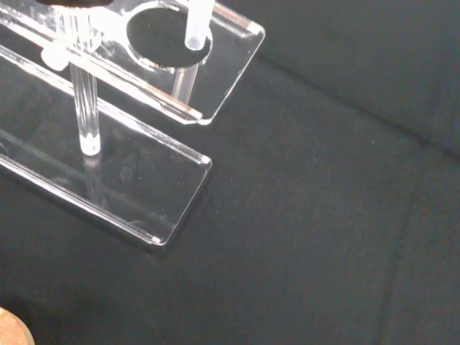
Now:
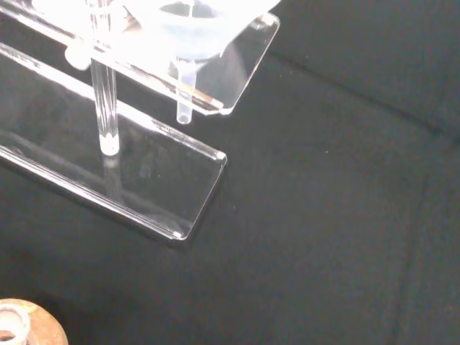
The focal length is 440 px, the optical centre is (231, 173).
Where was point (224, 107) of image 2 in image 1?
[202, 117]
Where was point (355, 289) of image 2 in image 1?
[335, 301]
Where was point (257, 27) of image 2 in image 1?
[242, 36]
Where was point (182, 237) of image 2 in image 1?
[161, 242]
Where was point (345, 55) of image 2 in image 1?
[338, 61]
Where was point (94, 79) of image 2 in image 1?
[74, 79]
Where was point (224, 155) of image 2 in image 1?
[208, 159]
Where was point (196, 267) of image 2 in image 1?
[174, 274]
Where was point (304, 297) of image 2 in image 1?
[283, 309]
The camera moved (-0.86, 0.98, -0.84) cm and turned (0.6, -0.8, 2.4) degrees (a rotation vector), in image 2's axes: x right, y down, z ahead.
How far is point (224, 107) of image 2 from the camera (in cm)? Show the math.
Match in image 1: (202, 117)
Lens distortion: small
With the camera's turn undone = (202, 117) rotated by (-0.6, 0.8, -2.4) degrees = (206, 123)
Parallax in x = 206 - 224 = -18 px
Pixels from centre = 206 - 231 = -25 px
Depth = (focal length * move right - pixels from centre * move ahead) / parallax = (440 * (-0.86) - (-25) * (-0.84)) / (-18) = (-378.4 - 21) / (-18) = -399.4 / (-18) = 22.2 cm
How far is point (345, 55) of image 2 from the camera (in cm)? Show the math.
Match in image 1: (338, 61)
Lens distortion: small
With the camera's turn undone = (338, 61) rotated by (-0.6, 0.8, -2.4) degrees = (340, 61)
Parallax in y = 61 - 55 = 6 px, too small to triangulate
Depth by eye: about 52.6 cm
